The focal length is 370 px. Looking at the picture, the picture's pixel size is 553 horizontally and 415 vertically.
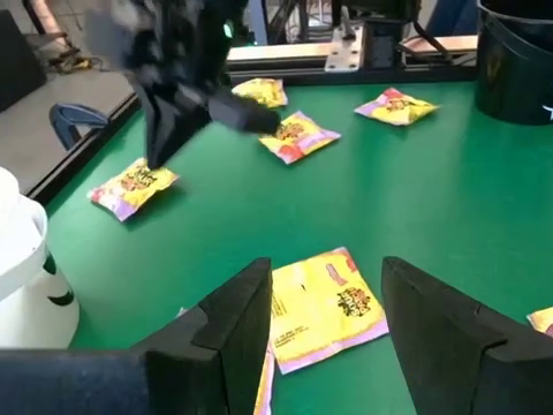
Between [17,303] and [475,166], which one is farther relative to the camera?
[475,166]

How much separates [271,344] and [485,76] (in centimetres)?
38.0

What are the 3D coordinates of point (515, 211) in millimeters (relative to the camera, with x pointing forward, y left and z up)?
(316, -211, -4)

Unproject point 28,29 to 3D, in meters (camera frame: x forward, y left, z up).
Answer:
(3.880, 2.490, 1.789)

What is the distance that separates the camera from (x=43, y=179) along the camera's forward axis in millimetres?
443

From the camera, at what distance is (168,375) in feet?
0.129

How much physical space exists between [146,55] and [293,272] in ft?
0.607

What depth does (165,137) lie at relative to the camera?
31.9 cm

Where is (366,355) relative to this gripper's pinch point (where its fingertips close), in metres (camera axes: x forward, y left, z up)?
(0.134, -0.044, -0.078)

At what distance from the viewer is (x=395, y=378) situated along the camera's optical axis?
229mm

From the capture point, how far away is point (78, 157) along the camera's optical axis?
0.478 meters

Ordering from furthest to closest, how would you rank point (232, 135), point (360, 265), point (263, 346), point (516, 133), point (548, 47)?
point (232, 135) → point (516, 133) → point (548, 47) → point (360, 265) → point (263, 346)

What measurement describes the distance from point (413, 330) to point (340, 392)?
171 mm

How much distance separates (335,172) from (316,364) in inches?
8.31

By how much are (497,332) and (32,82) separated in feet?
12.911

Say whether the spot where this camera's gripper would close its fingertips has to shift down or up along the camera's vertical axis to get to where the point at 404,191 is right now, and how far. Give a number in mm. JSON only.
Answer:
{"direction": "up", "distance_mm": 35}

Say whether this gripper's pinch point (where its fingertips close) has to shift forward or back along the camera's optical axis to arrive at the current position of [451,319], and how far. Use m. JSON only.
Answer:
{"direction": "back", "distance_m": 0.042}

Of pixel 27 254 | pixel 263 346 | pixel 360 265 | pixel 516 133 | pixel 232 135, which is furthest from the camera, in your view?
pixel 232 135

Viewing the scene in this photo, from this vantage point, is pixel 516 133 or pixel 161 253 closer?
pixel 161 253

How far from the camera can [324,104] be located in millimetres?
511

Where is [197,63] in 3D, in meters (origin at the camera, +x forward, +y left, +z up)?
(0.279, 0.058, 0.106)

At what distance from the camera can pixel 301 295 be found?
277 millimetres

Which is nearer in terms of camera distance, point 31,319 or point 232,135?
point 31,319

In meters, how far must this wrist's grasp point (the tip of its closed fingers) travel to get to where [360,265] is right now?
0.200

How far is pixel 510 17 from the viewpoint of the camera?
0.348m

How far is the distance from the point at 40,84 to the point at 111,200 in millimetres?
3588

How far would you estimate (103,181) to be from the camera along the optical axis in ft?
1.472
